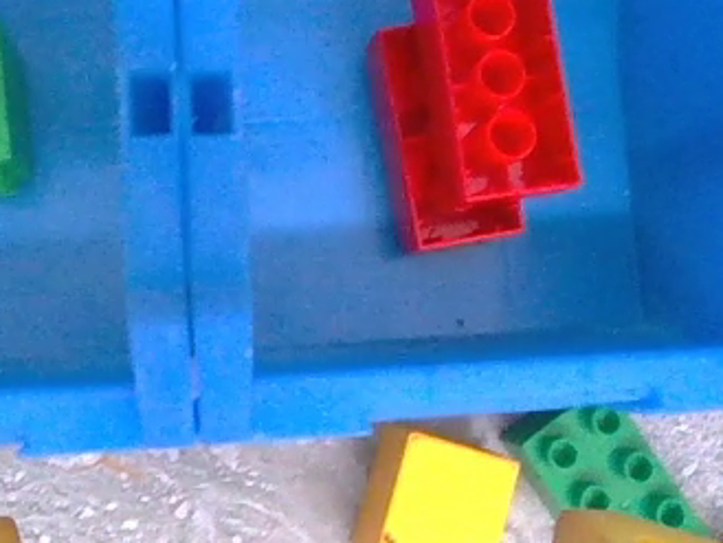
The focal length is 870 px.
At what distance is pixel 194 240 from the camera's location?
0.148 meters

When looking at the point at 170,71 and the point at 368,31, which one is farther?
the point at 368,31

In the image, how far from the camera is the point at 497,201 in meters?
0.232

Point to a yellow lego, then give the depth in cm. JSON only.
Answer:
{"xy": [438, 513], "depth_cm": 23.4}

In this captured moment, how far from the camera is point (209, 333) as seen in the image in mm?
161

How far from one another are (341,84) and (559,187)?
0.257 feet

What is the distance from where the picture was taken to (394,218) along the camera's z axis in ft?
0.869

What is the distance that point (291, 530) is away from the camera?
0.846 feet

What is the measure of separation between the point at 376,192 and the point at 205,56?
0.122 m

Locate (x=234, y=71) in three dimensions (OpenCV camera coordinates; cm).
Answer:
(-2.3, -3.6, 15.1)

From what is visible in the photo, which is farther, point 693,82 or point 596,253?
point 596,253

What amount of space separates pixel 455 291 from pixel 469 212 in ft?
0.096

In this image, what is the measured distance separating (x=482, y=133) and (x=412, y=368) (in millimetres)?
63

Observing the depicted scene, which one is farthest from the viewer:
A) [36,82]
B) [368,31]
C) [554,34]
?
[368,31]

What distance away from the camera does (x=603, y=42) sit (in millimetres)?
284

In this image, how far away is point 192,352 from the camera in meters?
0.168

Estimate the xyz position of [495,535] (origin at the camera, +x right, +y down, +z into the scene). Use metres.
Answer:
(0.035, 0.070, 0.237)

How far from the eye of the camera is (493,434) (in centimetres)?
27.1
